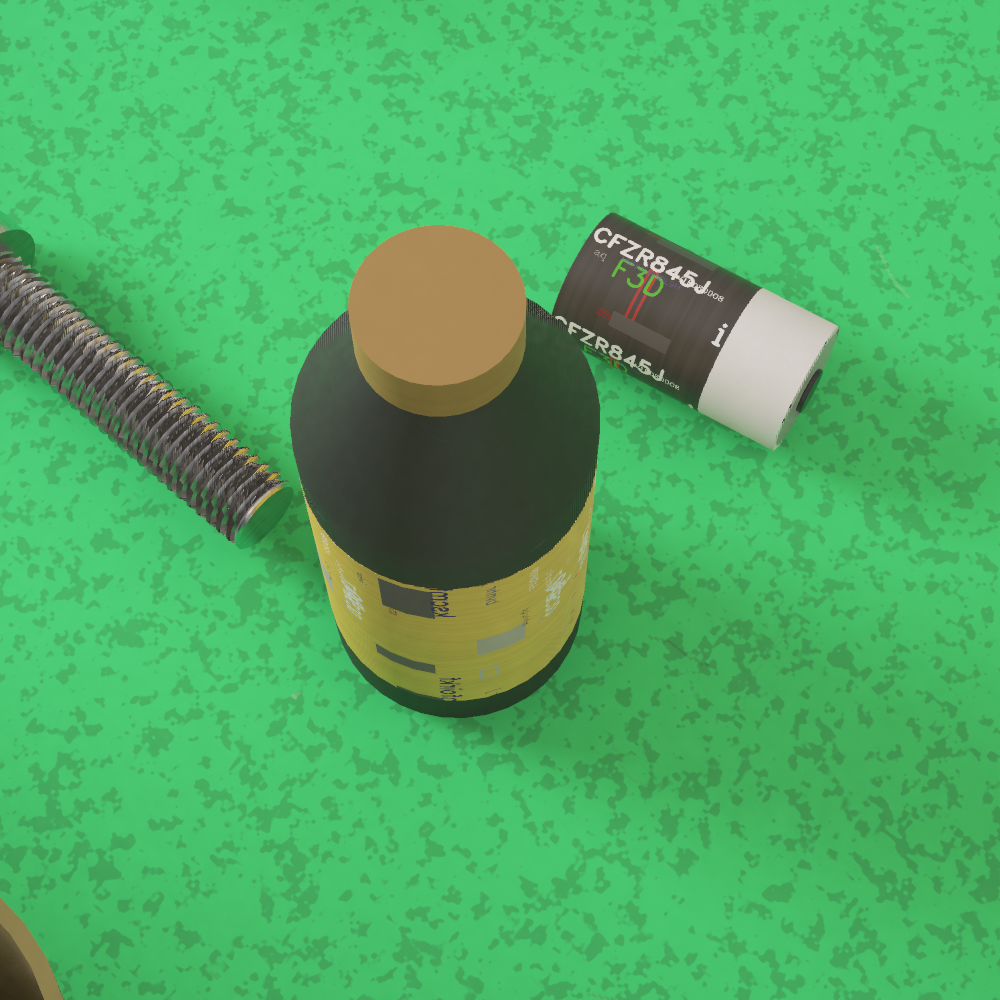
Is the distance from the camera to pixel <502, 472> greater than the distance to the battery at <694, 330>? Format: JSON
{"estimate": false}
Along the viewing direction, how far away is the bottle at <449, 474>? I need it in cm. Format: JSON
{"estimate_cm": 37.8}
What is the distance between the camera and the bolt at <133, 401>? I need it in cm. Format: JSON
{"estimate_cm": 49.6}
